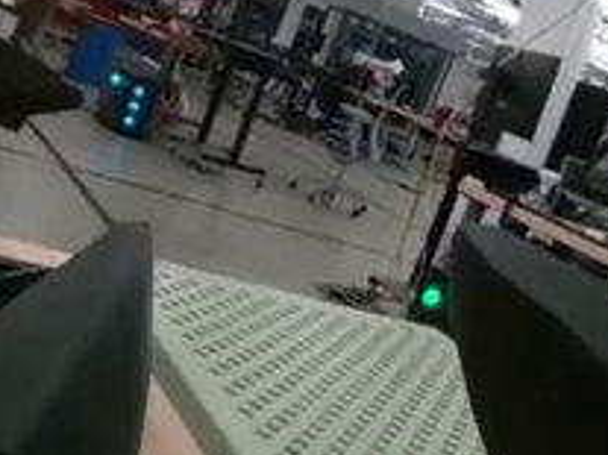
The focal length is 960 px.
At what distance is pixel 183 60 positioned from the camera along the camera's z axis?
5.485 meters

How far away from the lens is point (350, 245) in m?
5.157

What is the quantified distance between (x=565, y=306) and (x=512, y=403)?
0.043 ft

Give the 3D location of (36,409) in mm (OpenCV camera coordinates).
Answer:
(-18, 12, 65)

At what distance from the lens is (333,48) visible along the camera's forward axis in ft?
18.197

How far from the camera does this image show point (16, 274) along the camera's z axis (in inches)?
27.64

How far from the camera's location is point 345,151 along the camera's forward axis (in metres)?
5.626

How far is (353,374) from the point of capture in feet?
1.500

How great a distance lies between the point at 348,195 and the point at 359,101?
1.799ft

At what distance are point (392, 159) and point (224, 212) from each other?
1.237 meters

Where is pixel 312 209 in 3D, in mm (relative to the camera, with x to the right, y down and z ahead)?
(36, -114, 5506)

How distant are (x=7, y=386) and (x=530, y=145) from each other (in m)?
3.809

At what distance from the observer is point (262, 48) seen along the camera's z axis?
551.3 cm

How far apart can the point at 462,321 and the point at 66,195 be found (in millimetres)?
4062

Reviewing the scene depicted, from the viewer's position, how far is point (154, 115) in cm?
553.2

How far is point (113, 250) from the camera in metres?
0.096

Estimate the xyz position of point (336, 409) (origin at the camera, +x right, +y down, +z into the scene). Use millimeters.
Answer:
(12, 73, 404)
